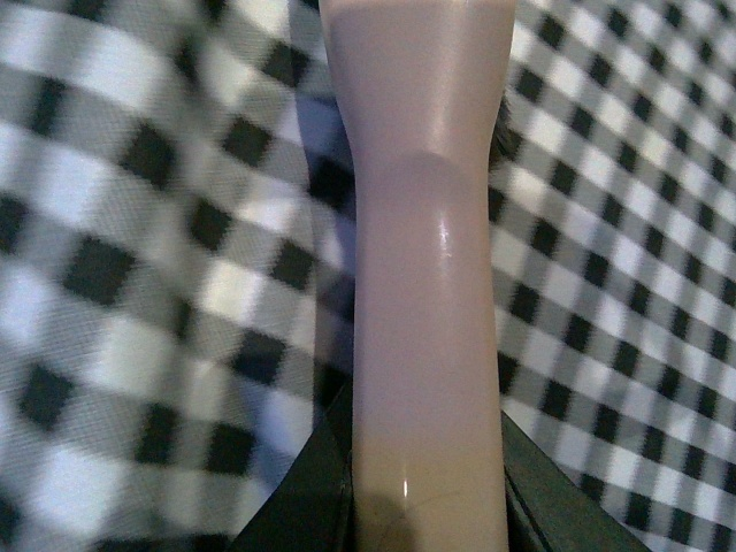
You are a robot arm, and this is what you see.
Less than 7.3 cm between the lens and pixel <557, 297>? Write 1 for yes and 0 for no. Answer: 0
What's the spatial distance between pixel <557, 297> and pixel <308, 24> in cm? Tell me briefly. Answer: Estimated: 10.1 cm.
What's the as-the-crow-flies distance from pixel <630, 124> to pixel <604, 266> in cm? Tell me briefly. Answer: 5.1 cm or so.
how far away is pixel <308, 24> from the camera in this shot
Answer in cm. Tell me briefly. Answer: Depth: 11.2 cm.
In this picture, how far from the camera is pixel <630, 124> in cm? Tell me briefly. Answer: It's 15.4 cm away.
